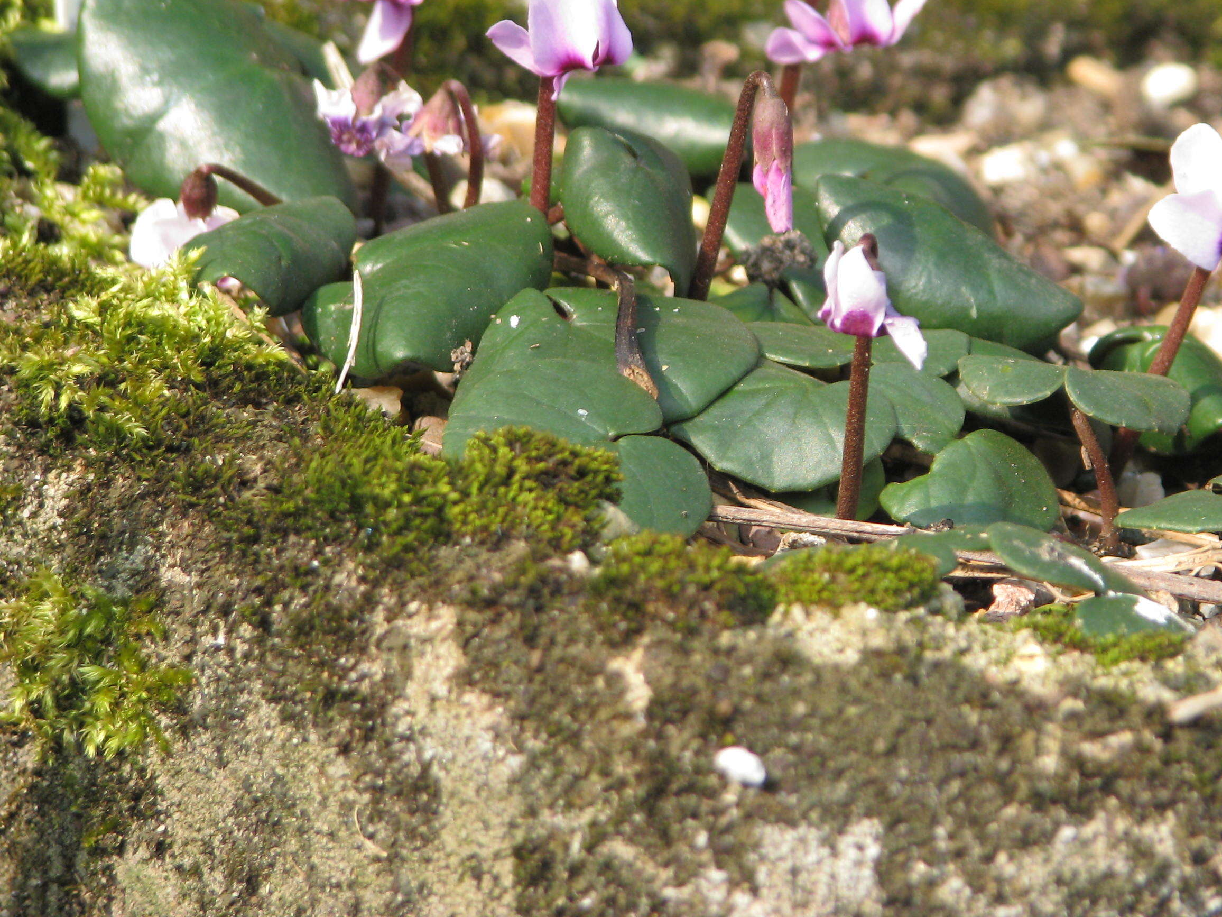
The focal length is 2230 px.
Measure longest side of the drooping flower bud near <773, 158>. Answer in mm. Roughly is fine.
End to end, the drooping flower bud near <773, 158> spans about 19 millimeters.

